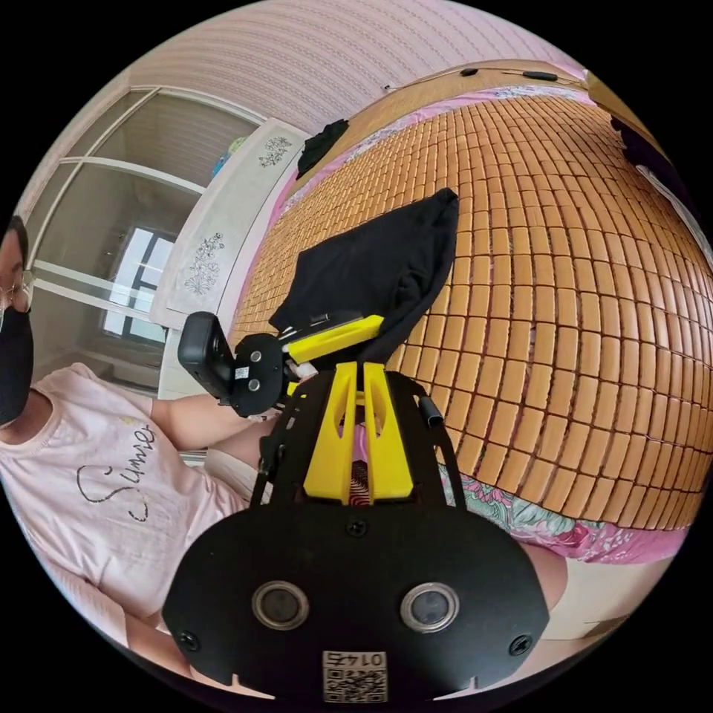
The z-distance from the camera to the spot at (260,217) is 133.7 cm.
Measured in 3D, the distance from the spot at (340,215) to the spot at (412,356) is 53.3 cm.
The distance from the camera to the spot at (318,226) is 64.4 cm.
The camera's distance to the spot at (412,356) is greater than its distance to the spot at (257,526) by 25.0 cm.
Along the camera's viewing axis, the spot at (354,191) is 53.0 cm out.
